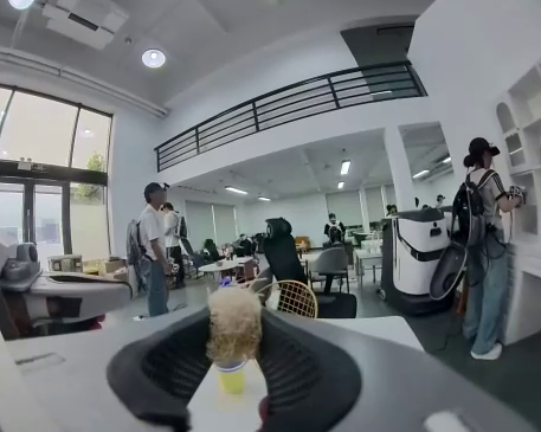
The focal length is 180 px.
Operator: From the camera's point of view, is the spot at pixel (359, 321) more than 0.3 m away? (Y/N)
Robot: Y.
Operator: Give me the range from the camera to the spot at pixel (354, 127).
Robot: Around 2.63 m.
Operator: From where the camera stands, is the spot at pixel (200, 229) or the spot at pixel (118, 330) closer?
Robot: The spot at pixel (118, 330).
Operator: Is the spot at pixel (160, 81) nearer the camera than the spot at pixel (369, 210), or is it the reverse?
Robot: The spot at pixel (160, 81).
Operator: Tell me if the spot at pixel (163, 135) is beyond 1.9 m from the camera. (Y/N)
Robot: Y.
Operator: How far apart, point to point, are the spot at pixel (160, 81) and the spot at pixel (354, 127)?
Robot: Around 4.84 m.
